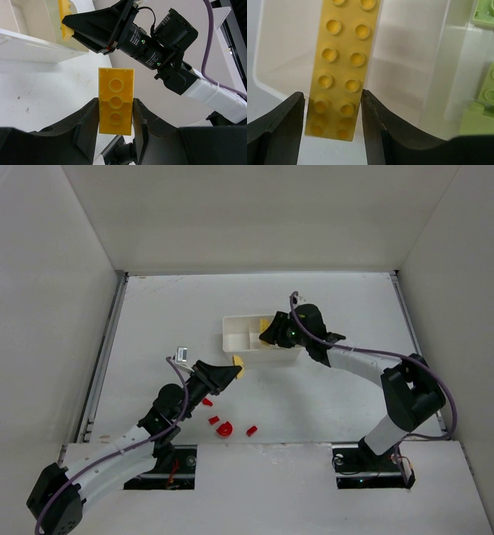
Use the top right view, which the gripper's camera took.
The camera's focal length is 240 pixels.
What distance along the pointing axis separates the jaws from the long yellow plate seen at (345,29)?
1.9 centimetres
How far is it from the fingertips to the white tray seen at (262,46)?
13.0 centimetres
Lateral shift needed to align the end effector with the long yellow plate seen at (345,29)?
right by 0.8 centimetres
